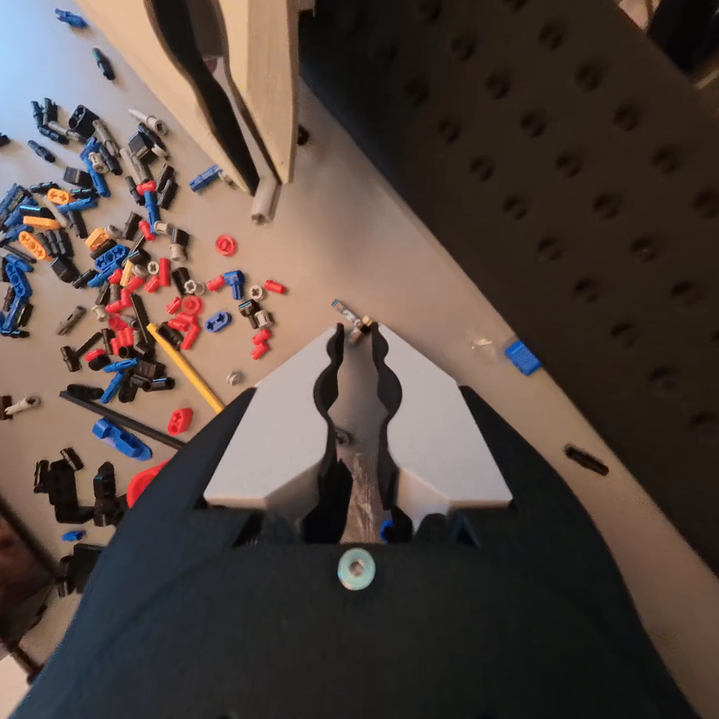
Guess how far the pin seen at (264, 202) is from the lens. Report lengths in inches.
3.9 in or so.
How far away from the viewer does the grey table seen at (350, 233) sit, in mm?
156 mm or so.
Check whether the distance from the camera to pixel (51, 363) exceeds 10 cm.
Yep
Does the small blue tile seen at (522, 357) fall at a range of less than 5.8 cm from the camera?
Nope
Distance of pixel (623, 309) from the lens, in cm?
That's 11.8 cm.
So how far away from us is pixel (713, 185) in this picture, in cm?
Looks like 10.9 cm.
